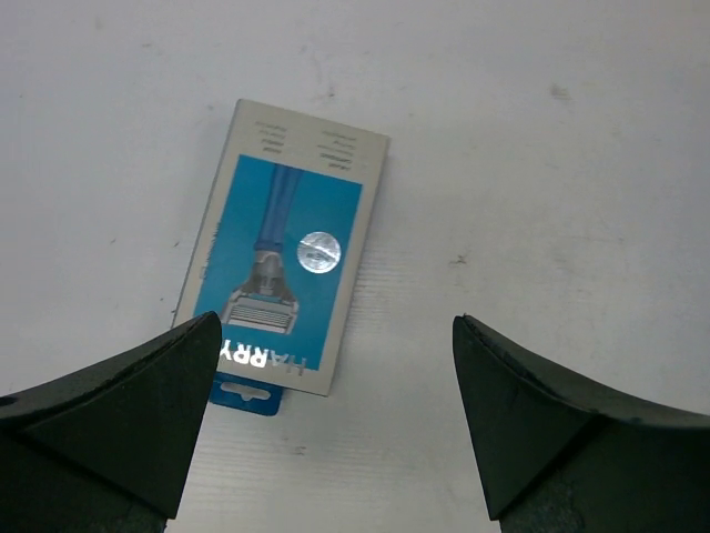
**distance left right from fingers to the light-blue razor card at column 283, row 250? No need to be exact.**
0.04m left

